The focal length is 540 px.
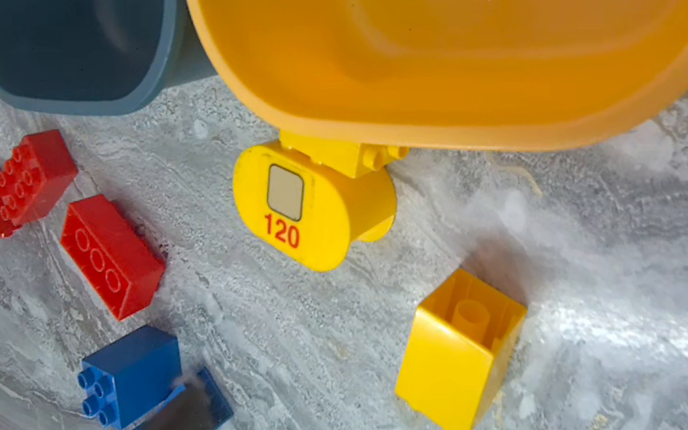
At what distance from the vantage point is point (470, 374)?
0.193 m

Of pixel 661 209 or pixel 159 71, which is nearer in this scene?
pixel 661 209

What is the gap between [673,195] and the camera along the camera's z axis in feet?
0.520

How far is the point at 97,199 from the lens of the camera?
36.5 cm

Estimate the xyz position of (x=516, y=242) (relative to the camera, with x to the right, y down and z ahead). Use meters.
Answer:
(0.066, 0.010, 0.201)

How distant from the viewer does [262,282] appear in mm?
304

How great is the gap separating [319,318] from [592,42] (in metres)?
0.182

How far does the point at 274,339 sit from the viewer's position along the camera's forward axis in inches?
12.24

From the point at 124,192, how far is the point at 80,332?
13.3cm

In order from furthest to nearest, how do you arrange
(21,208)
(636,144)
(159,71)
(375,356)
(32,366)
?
(32,366), (21,208), (375,356), (159,71), (636,144)

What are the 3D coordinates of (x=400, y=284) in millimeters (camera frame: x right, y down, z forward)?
(27, 27, 244)

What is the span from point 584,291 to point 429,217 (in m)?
0.066

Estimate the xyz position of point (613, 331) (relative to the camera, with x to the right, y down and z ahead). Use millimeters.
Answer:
(96, 39, 187)

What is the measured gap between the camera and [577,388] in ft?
0.666

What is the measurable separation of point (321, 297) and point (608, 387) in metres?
0.136

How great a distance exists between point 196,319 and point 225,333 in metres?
0.025

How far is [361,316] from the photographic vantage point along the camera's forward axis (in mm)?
265

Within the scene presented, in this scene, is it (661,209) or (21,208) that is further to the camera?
(21,208)

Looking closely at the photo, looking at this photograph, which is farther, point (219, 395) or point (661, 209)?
point (219, 395)

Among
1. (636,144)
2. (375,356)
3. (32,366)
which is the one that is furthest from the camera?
(32,366)

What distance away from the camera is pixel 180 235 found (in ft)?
1.115

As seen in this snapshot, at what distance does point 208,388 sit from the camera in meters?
0.362

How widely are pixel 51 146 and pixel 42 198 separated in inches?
1.36
